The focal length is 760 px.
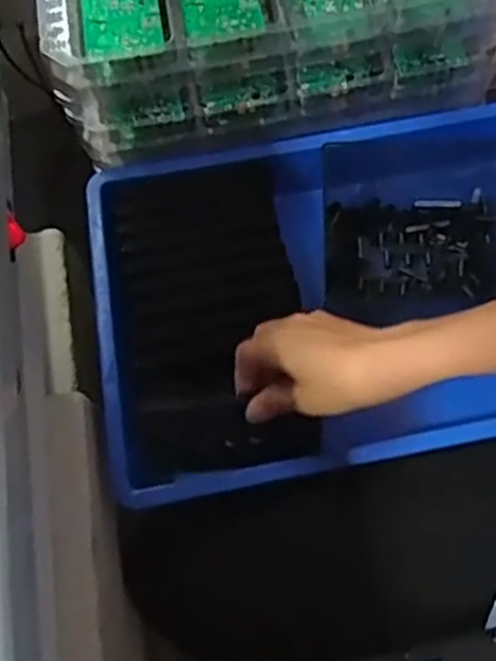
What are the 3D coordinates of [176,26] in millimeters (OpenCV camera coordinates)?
(-55, -232, 558)

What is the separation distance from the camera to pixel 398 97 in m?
0.649

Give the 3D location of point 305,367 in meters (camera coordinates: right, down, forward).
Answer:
(0.038, 0.022, 0.501)

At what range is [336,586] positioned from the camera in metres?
0.680

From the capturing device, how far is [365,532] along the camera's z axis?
0.686 meters

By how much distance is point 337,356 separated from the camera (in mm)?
489

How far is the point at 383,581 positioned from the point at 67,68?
0.500 meters

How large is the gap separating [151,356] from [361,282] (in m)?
0.193

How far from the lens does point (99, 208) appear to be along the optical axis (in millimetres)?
655

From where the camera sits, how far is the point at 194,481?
0.584m

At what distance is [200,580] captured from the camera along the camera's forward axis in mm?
670

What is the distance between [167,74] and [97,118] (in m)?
0.076

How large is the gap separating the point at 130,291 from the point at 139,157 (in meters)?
0.123

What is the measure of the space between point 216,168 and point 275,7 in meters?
0.147

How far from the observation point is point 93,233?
0.655 metres

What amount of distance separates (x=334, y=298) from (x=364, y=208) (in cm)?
10.0

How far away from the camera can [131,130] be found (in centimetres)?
63.6

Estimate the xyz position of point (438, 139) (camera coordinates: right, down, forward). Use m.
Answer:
(0.177, -0.179, 0.679)
